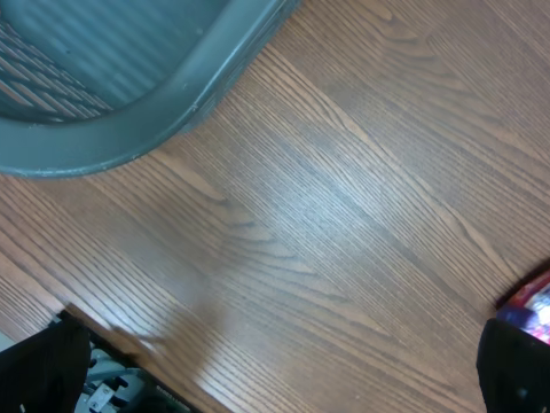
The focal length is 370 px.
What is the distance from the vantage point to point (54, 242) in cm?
40.0

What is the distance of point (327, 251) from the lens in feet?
1.41

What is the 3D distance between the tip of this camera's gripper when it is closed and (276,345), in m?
0.36

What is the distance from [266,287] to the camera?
424 millimetres

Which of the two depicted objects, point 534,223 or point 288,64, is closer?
point 288,64

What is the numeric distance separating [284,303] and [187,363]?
0.13 metres

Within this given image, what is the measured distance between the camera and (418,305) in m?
0.44

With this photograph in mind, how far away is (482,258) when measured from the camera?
0.45 m

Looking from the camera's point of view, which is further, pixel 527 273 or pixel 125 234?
pixel 527 273

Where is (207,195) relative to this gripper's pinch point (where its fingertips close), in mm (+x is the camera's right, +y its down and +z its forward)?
(-74, -46, 318)

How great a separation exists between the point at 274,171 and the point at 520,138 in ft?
1.00

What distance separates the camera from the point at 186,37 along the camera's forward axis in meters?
0.40

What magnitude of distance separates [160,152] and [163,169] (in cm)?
1.9

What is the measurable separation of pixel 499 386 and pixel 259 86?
0.38 metres

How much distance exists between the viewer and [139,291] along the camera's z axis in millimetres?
411

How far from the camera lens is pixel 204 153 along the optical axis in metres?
0.41

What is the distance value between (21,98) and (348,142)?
312 mm

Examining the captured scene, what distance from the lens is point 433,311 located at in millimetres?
444

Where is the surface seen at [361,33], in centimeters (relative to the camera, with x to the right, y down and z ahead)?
(9.8, -19.6, 42.1)

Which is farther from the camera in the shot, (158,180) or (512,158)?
(512,158)

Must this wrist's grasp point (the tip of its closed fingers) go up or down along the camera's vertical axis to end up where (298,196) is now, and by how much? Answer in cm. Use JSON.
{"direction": "up", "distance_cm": 4.5}

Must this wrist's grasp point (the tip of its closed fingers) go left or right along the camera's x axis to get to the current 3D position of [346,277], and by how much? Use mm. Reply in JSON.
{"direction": "right", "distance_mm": 84}

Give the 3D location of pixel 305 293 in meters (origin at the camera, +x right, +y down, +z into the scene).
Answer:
(0.035, 0.100, 0.429)

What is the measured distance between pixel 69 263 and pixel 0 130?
0.899ft

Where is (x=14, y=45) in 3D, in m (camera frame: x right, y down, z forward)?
(-0.244, -0.150, 0.346)
